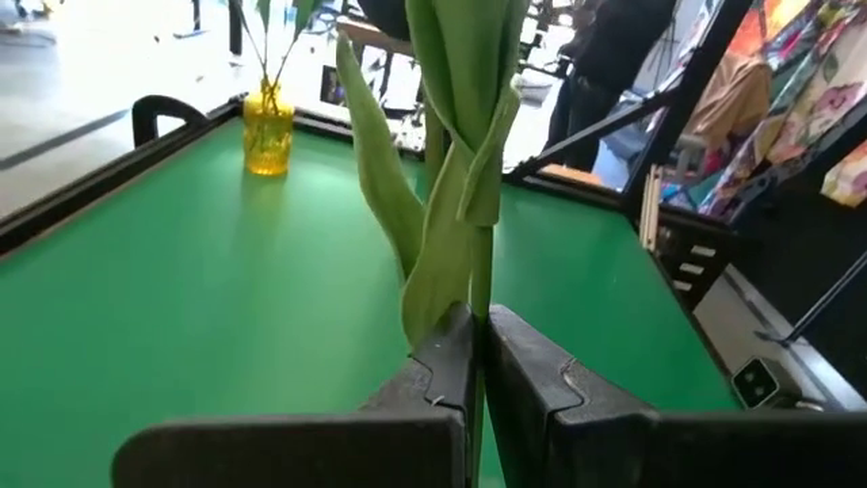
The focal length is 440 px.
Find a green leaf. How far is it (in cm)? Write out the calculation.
Location: (393, 202)
Opposite edges: (357, 163), (395, 147)
Size in pixels = sqrt((395 - 357)^2 + (163 - 147)^2) = 41 px
Real size: about 1.2 cm
Depth = focal length * real size / size in pixels = 440 * 1.2 / 41 = 12.9 cm
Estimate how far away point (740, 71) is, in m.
2.351
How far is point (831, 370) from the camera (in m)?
2.025
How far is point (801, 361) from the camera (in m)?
2.135
